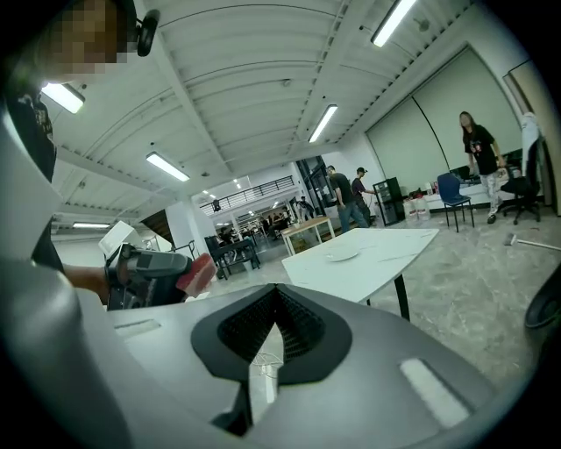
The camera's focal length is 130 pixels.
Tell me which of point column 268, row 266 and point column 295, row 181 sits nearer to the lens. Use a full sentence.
For point column 268, row 266 versus point column 295, row 181, closer to the camera is point column 268, row 266.

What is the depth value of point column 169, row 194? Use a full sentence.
The image puts point column 169, row 194 at a depth of 3.24 m.

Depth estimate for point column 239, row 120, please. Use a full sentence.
The depth at point column 239, row 120 is 2.02 m.

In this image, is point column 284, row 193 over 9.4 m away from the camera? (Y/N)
N

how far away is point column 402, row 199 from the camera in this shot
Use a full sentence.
Looking through the camera, point column 402, row 199 is about 2.66 m away.

